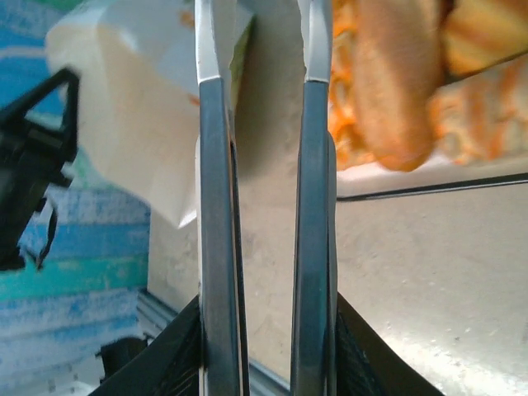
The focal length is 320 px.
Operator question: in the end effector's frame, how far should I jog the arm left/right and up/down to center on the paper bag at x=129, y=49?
left by 131 millimeters, then up by 56 millimeters

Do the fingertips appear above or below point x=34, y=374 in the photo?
above

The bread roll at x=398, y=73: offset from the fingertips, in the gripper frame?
right by 95 millimeters, then up by 43 millimeters, then forward by 183 millimeters

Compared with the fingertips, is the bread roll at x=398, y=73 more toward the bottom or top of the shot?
top

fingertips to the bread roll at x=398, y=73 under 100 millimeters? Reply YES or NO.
NO

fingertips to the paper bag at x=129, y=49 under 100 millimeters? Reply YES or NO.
NO

